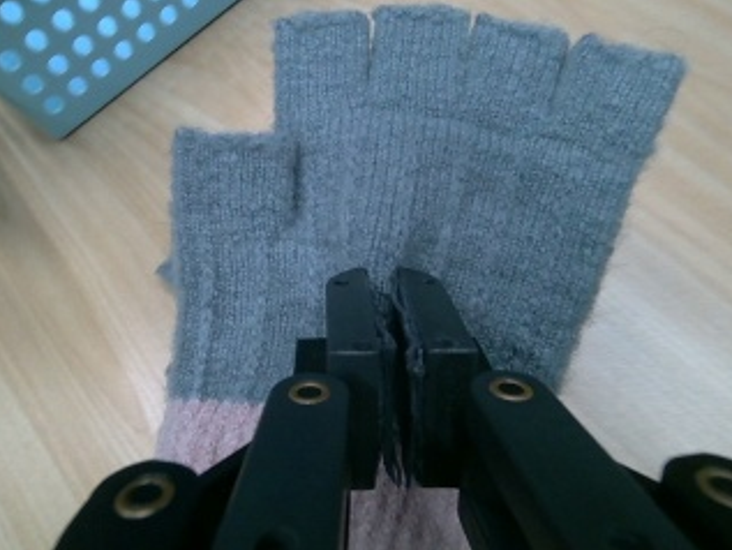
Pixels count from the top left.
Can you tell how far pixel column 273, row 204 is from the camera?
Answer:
133 millimeters
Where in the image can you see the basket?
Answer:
column 70, row 45
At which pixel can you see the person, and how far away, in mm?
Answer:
not in the image
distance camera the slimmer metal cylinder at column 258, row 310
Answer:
no slimmer metal cylinder visible
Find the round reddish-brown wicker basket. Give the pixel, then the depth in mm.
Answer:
not visible
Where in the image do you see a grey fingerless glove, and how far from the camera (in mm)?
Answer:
column 451, row 172, 127 millimeters
